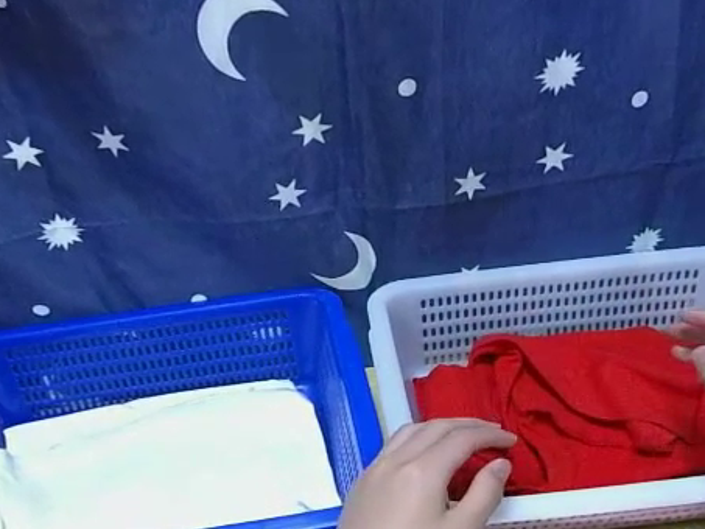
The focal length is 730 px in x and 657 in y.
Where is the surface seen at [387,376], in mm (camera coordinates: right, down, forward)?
(27, 96, 557)

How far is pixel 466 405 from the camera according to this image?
0.540 m

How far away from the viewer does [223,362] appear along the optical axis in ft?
2.196

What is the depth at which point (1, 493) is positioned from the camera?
0.547 meters

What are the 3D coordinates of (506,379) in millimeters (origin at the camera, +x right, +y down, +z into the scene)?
(123, 102, 578)

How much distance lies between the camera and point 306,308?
0.649m

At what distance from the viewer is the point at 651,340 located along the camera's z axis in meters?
0.606

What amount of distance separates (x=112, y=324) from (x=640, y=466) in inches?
17.73

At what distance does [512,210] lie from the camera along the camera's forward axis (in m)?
0.620

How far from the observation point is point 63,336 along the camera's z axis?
0.636 meters

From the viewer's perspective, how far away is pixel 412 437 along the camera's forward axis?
1.400 feet

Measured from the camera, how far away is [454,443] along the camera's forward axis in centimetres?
41.5

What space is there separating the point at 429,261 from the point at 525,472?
0.708 feet

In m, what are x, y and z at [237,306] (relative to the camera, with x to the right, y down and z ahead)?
(-0.102, 0.042, 0.643)
